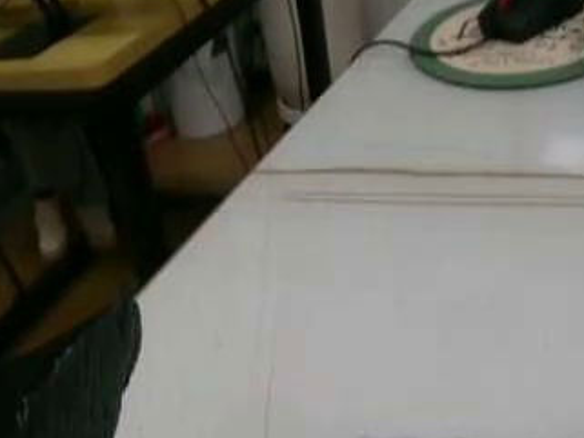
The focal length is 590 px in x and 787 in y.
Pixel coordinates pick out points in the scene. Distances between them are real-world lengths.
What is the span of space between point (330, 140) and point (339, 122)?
0.028 m

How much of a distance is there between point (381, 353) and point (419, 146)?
0.590ft

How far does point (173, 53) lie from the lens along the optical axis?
1.056 metres

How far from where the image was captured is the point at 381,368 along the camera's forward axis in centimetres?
28.7

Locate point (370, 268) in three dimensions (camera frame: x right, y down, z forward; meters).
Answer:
(0.047, 0.022, 0.349)

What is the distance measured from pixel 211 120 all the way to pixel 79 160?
30.44 inches

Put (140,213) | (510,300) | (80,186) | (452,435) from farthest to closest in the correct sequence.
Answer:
(80,186), (140,213), (510,300), (452,435)

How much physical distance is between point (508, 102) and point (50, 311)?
5.722 ft

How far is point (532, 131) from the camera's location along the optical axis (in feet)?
1.372

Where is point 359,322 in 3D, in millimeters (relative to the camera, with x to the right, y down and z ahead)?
(37, 42, 317)

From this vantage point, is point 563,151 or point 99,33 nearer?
point 563,151

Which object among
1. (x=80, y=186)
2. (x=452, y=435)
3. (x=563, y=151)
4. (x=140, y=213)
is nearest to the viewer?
(x=452, y=435)

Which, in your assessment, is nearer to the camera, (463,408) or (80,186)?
(463,408)

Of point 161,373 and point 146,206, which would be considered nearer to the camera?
point 161,373

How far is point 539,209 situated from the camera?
352mm

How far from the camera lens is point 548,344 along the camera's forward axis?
27.3 centimetres

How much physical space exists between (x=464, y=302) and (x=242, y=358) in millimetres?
122

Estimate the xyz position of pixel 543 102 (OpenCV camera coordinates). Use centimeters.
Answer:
(19.3, -6.7, 44.8)

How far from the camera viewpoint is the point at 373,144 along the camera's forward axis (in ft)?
1.515

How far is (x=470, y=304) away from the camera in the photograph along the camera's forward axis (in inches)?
12.03

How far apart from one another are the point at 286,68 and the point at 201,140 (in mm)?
505

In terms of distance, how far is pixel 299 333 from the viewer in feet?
1.056

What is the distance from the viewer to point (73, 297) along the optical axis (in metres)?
1.948
